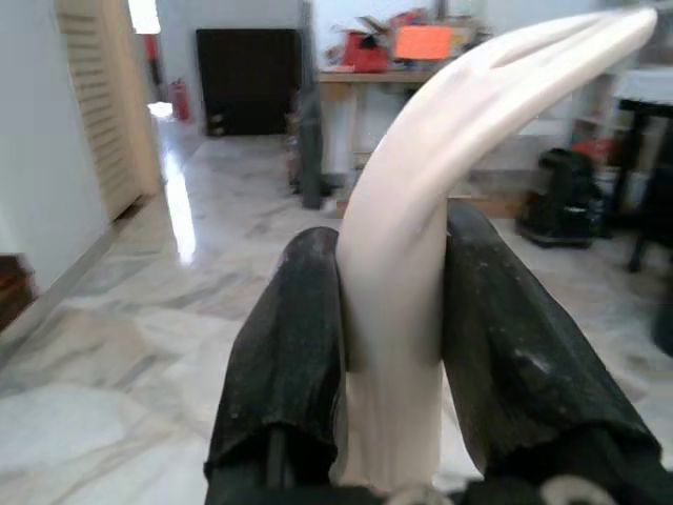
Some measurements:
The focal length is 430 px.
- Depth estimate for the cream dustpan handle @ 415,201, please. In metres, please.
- Approx. 0.065 metres.
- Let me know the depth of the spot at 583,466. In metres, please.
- Approx. 0.077 metres.
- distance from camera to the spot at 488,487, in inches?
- Approx. 3.2 inches.
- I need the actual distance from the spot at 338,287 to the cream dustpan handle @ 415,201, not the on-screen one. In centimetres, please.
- Approx. 2.0 centimetres.
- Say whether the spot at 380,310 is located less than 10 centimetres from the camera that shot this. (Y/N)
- Y.
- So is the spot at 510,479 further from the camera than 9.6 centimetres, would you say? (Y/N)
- N.
